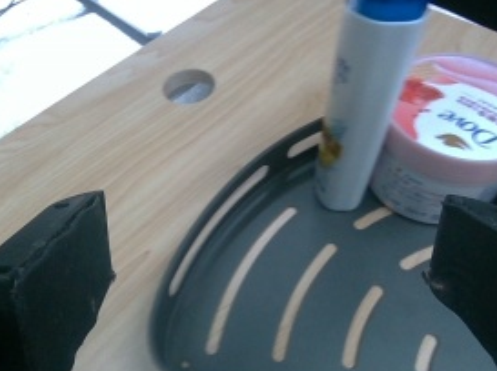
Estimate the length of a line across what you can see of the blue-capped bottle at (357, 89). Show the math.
Actual size ≈ 3.4 cm
Edge pixels: (331, 82), (396, 100)
Size in the image = sqrt((396 - 331)^2 + (100 - 82)^2) = 67 px
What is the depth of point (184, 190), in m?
0.308
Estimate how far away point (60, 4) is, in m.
1.603
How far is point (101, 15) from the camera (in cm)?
153.9
